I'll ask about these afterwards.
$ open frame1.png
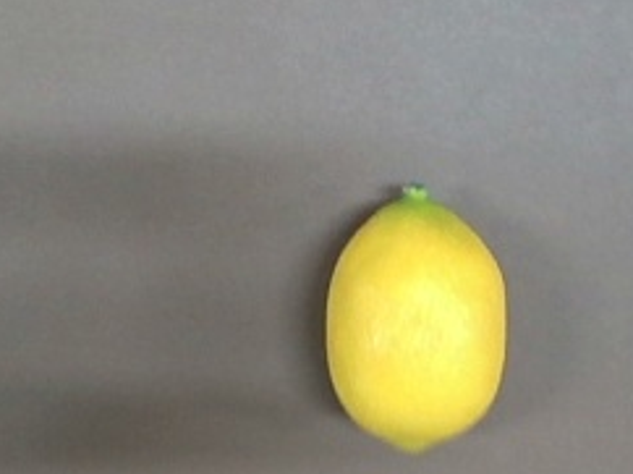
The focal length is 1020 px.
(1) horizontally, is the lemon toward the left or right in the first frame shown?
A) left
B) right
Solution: B
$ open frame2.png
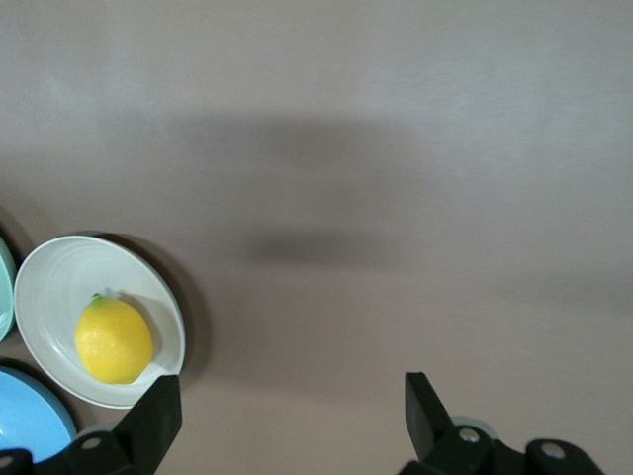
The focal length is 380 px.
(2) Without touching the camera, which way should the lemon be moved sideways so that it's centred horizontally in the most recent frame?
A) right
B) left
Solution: A
